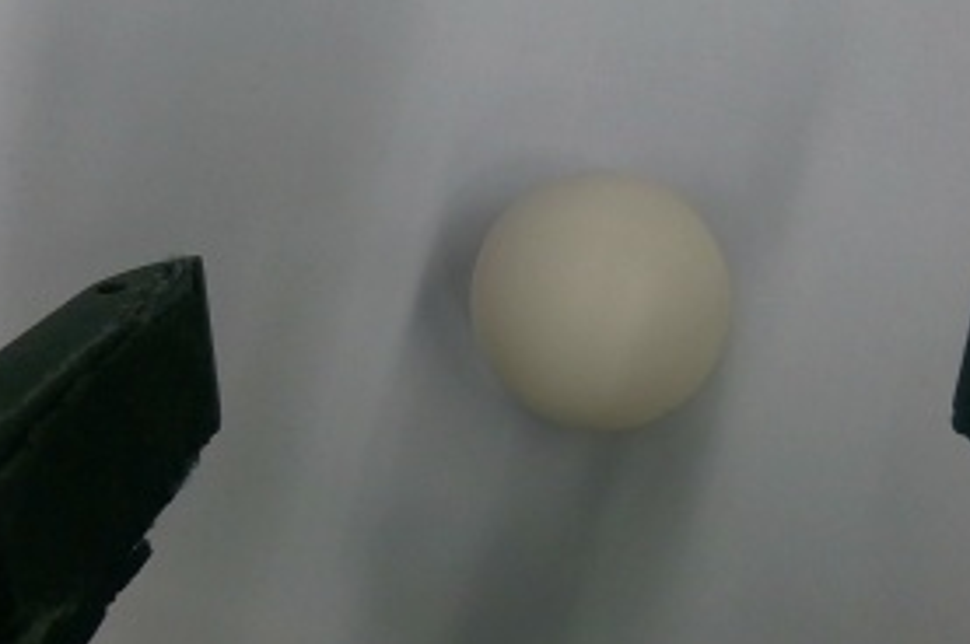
Operator: Can you tell how far the white ball at (604, 274) is from the camera, in cm? Round it. Number only.
Robot: 10
Operator: how wide the white ball at (604, 274) is, in cm? Round it. Number only.
Robot: 4
